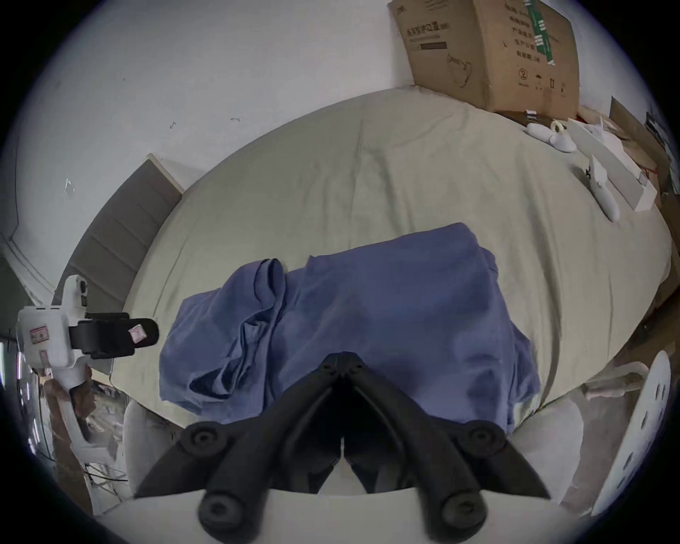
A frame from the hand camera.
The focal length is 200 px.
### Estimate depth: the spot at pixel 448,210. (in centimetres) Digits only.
20.9

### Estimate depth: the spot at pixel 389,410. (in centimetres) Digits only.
6.0

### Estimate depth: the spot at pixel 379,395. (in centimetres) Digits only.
6.7

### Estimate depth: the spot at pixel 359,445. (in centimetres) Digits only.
7.2

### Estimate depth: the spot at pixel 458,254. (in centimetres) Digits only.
14.6

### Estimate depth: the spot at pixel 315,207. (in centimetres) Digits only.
29.5

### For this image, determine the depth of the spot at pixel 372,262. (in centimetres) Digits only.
18.6

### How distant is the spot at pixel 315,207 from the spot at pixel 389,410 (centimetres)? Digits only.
28.3

